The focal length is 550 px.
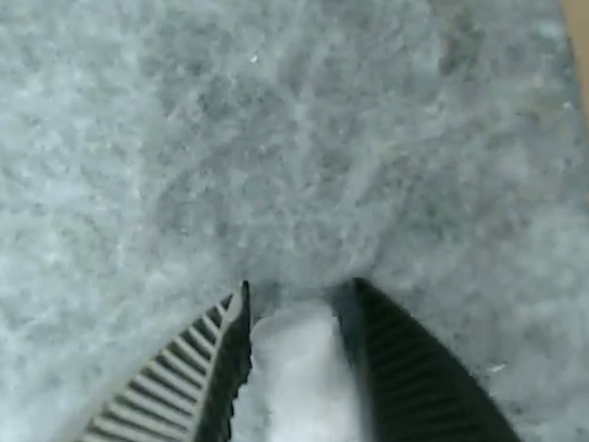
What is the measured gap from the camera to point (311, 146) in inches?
4.40

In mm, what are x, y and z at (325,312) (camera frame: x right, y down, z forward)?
(7, 20, 119)

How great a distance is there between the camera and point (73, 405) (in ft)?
0.411

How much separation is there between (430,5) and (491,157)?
0.104 ft

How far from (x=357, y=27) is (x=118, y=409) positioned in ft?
0.266

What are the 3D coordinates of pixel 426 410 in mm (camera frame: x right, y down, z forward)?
(22, 31, 90)

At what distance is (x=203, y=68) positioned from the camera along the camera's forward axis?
0.356 feet

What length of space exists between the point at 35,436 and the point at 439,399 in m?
0.093

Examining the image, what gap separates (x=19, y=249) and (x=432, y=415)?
0.287 feet

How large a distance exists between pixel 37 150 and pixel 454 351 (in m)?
0.097

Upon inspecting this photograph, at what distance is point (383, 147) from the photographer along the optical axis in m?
0.112

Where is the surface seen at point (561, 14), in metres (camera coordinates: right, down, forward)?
(0.051, -0.039, 0.106)

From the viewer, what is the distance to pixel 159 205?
0.114 meters

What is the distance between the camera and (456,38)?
0.352 feet

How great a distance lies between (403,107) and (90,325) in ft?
0.263

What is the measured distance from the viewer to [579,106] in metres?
0.110

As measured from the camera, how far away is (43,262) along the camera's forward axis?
0.383 feet

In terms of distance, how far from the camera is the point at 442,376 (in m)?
0.097
